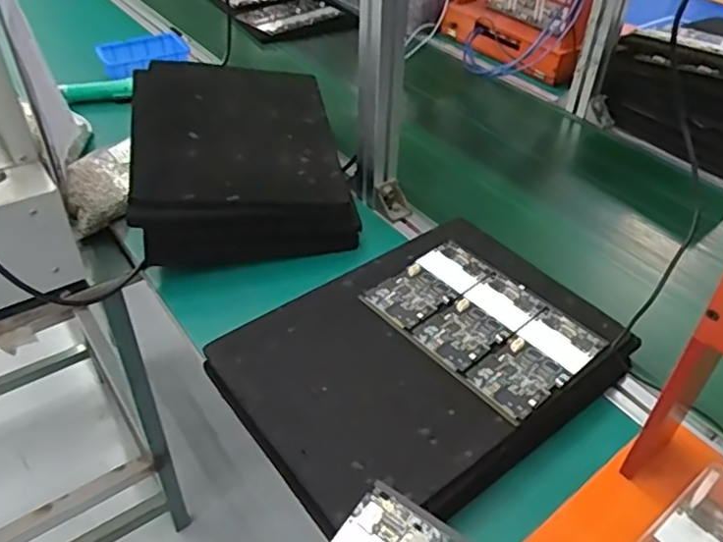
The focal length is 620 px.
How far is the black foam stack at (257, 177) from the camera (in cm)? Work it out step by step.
Edges: (125, 214), (359, 215)
True size ≈ 31.7 cm
Size in pixels = √((359 − 125)² + (215 − 214)²) = 234 px
Depth = focal length × true size ÷ size in pixels = 620 × 31.7 ÷ 234 = 84.0 cm
